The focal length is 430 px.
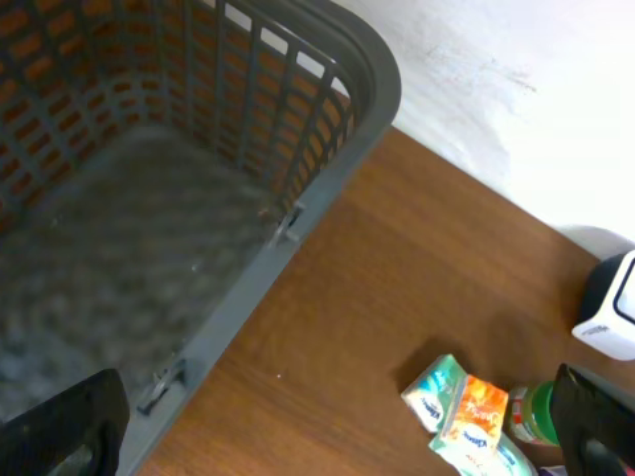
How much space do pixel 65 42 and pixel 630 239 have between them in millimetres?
695

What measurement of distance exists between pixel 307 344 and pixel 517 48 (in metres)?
0.40

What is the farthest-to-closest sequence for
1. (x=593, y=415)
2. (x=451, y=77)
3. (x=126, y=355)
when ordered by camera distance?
(x=451, y=77), (x=126, y=355), (x=593, y=415)

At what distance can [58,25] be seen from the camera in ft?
1.20

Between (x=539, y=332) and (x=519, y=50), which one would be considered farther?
(x=539, y=332)

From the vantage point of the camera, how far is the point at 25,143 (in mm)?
403

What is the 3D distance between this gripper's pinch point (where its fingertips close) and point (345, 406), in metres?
0.41

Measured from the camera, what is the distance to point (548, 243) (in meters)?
0.61

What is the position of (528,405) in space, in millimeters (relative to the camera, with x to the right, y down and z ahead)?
(230, 182, 451)

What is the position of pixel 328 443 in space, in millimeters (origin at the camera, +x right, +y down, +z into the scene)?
(13, 221, 459)

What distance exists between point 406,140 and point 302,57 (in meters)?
0.32

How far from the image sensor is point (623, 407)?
70 mm

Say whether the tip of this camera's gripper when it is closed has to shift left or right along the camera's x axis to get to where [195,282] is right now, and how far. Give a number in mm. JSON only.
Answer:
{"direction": "left", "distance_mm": 135}

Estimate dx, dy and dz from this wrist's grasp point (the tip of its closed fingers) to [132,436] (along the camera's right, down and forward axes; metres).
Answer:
(-0.084, 0.051, 0.092)

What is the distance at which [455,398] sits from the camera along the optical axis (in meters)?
0.46

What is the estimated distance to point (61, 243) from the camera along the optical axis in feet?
1.50

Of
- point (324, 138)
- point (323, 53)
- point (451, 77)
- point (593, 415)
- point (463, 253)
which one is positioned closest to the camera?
point (593, 415)

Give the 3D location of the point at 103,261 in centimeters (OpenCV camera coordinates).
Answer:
(-22.2, 2.4, 45.9)

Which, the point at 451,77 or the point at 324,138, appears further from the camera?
the point at 451,77

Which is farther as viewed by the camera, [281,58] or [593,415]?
[281,58]

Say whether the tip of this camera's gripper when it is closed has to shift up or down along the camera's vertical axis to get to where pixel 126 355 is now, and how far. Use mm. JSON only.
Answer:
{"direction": "down", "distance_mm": 81}

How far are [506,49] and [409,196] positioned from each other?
21.9cm

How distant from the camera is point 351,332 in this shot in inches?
20.08

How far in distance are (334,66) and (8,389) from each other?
0.40m

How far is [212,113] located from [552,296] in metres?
0.50

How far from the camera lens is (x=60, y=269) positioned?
44.8cm

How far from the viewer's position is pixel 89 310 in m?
0.44
